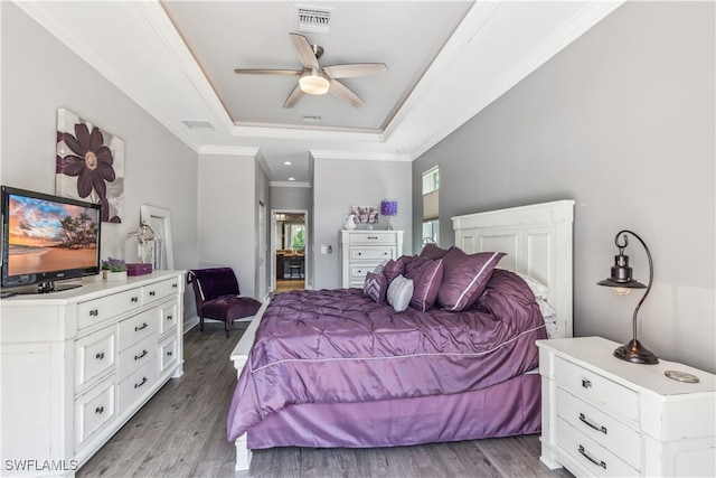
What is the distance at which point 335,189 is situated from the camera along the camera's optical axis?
17.7 feet

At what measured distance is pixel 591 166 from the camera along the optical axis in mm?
2137

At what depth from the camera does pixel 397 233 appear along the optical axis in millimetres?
5086

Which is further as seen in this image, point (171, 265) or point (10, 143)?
point (171, 265)

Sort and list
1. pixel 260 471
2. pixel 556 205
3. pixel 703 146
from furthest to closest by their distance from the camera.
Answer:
pixel 556 205 > pixel 260 471 > pixel 703 146

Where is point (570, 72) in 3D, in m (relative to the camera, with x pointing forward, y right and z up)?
(2.30, 1.45, 1.14)

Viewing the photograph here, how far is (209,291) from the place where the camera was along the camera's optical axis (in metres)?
4.61

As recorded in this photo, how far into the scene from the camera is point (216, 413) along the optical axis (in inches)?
96.2

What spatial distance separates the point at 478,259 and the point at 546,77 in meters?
1.46

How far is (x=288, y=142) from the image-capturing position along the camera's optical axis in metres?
4.89

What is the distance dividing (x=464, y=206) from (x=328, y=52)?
2.15 m

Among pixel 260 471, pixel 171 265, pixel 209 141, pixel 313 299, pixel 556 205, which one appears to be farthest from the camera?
pixel 209 141

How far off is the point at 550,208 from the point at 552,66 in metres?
1.06

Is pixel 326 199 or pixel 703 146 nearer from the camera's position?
pixel 703 146

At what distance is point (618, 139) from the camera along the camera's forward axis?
1951 mm

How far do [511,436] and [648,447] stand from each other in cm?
94

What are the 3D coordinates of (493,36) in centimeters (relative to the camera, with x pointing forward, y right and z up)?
(235, 95, 142)

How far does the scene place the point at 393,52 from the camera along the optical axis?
2.86 metres

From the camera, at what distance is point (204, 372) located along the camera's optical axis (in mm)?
3205

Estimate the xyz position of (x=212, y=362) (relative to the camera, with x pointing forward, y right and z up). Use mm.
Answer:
(3461, -1506, -1269)

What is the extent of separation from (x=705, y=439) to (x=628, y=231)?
3.12ft

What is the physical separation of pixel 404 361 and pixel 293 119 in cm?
351

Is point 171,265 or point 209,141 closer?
point 171,265
